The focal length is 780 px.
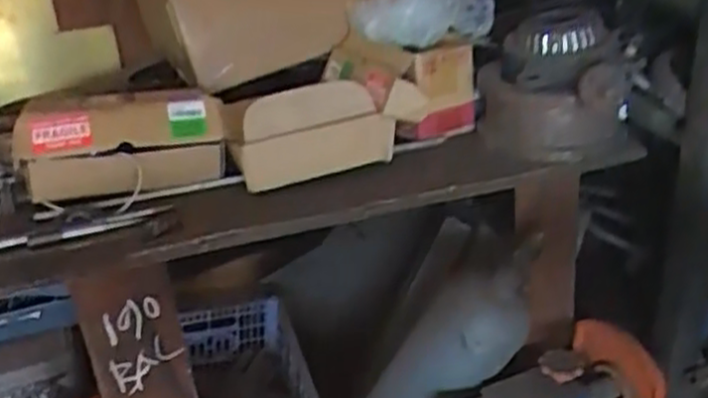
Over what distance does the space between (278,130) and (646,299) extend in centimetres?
71.0

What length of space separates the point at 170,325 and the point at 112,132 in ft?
0.86

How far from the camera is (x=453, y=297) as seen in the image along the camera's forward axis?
1.22 metres

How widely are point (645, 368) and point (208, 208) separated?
27.55 inches

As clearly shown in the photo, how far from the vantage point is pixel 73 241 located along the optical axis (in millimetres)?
948

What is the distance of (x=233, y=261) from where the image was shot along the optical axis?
5.637 feet

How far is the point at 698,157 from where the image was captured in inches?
43.62

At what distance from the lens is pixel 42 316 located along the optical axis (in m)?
1.43

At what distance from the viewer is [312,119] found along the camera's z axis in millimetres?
1071

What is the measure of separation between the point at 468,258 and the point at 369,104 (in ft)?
1.16

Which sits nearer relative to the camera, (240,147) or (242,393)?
(240,147)

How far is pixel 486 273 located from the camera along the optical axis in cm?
118.2

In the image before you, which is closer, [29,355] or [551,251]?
[551,251]

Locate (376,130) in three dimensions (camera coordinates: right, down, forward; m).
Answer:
(0.032, -0.095, 1.078)

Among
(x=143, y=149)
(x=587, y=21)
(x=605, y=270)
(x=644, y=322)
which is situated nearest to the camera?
(x=143, y=149)

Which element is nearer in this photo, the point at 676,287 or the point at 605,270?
the point at 676,287

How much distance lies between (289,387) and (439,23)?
787 millimetres

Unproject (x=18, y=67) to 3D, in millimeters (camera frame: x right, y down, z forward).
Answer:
(-788, -308, 1824)

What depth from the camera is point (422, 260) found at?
1518 millimetres

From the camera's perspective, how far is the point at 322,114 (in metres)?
1.07

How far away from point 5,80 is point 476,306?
1322mm

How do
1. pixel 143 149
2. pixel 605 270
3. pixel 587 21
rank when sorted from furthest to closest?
pixel 605 270 → pixel 587 21 → pixel 143 149

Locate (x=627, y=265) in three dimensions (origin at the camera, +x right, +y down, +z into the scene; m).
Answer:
(0.501, 0.122, 1.428)
